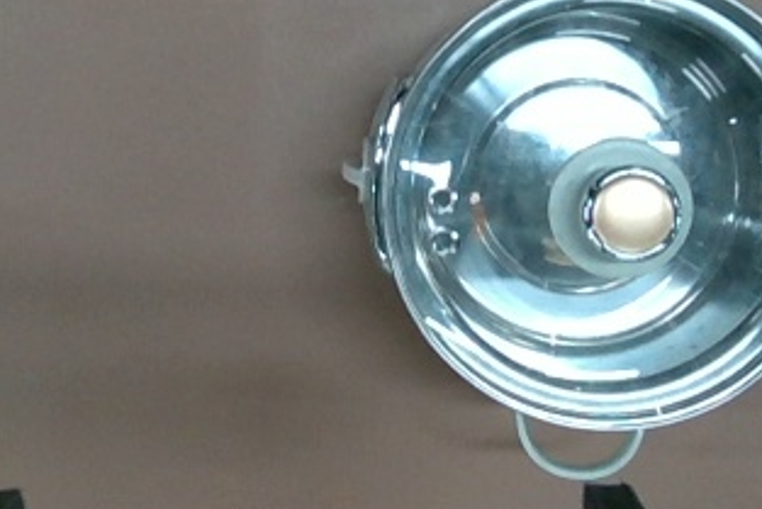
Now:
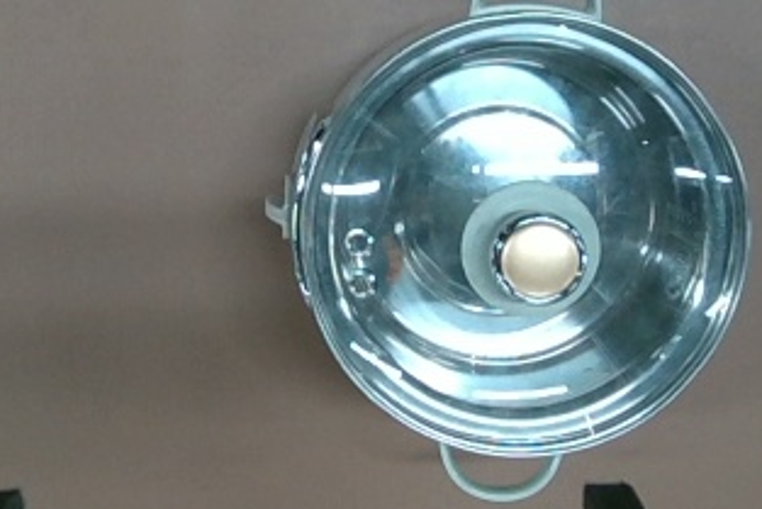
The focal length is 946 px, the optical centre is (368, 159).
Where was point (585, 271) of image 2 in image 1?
[678, 231]
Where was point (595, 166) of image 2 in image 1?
[677, 145]
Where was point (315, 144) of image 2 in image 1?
[396, 105]
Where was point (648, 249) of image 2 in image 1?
[736, 217]
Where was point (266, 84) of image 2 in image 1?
[342, 55]
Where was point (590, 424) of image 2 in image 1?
[674, 401]
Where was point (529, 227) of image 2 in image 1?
[621, 181]
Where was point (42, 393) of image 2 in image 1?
[104, 363]
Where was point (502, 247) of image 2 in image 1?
[593, 202]
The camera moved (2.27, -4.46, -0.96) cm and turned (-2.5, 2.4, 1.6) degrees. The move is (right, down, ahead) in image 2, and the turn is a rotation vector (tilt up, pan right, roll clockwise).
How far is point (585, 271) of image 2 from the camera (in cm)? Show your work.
Match in image 1: (678, 231)
Lens distortion: small
Without the rotation = (678, 231) rotated by (2.5, -2.4, -1.6) degrees = (635, 181)
Disparity in y = 181 − 271 = -90 px
Pixels from centre = 181 − 159 = 22 px
Depth = (focal length × move down − pixels from centre × move ahead) / disparity = (946 × (-4.46) − 22 × (-0.96)) / (-90) = (-4219.16 − (-21.12)) / (-90) = -4198.04 / (-90) = 46.6 cm
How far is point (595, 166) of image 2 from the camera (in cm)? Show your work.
Match in image 1: (677, 145)
Lens distortion: small
Without the rotation = (677, 145) rotated by (2.5, -2.4, -1.6) degrees = (633, 96)
Disparity in y = 96 − 166 = -70 px
Pixels from centre = 96 − 159 = -63 px
Depth = (focal length × move down − pixels from centre × move ahead) / disparity = (946 × (-4.46) − (-63) × (-0.96)) / (-70) = (-4219.16 − 60.48) / (-70) = -4279.64 / (-70) = 61.1 cm
